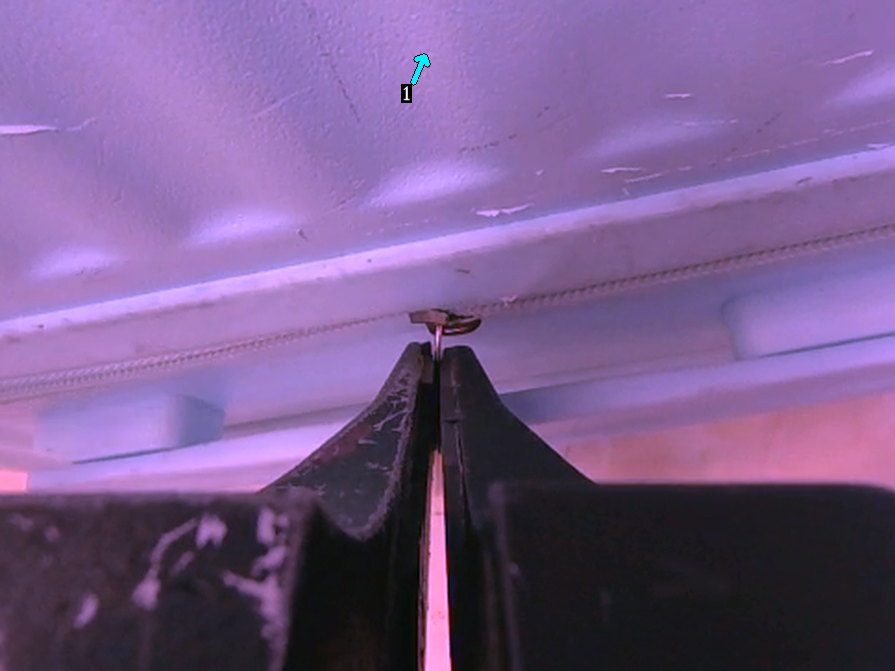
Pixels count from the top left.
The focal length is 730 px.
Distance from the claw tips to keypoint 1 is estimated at three inches.
